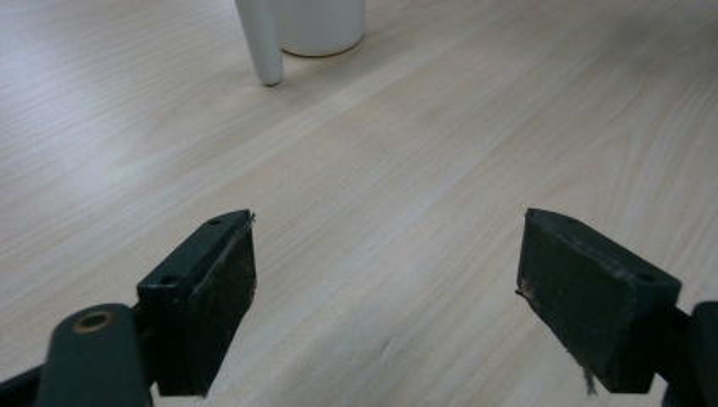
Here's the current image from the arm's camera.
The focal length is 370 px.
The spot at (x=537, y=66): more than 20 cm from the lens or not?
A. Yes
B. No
A. Yes
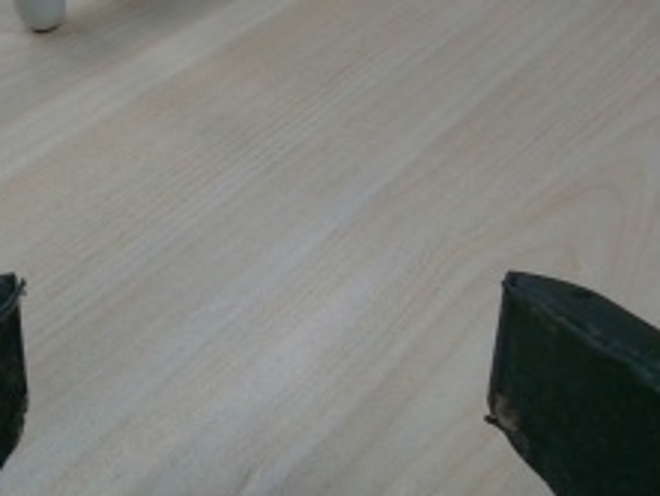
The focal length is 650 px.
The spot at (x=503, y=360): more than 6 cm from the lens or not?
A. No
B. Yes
B. Yes
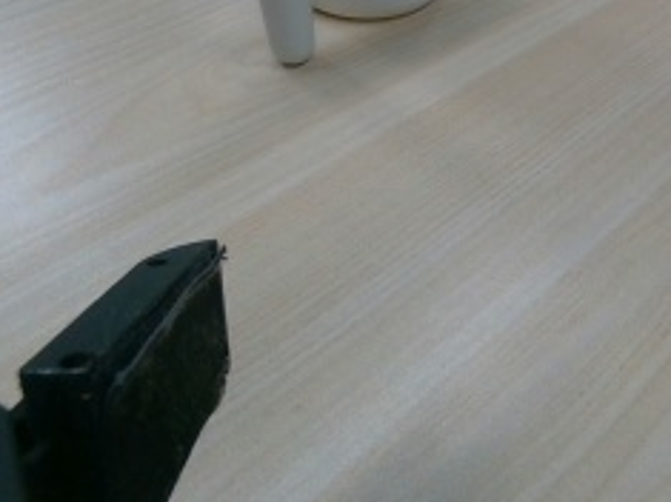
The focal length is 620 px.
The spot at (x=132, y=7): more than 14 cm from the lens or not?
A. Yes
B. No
A. Yes
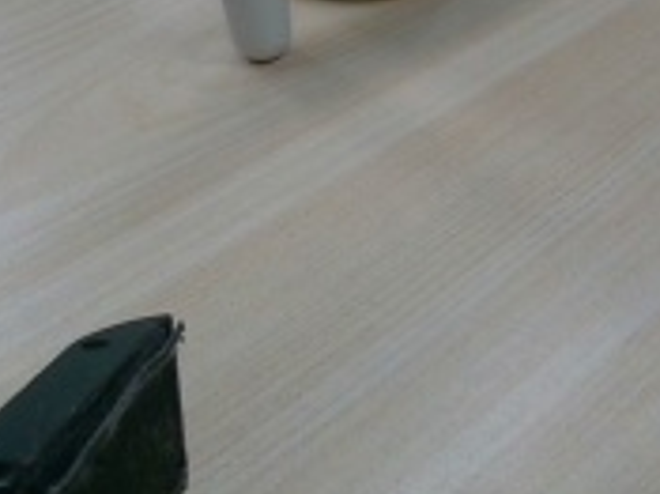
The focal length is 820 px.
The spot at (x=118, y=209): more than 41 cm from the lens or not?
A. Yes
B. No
B. No
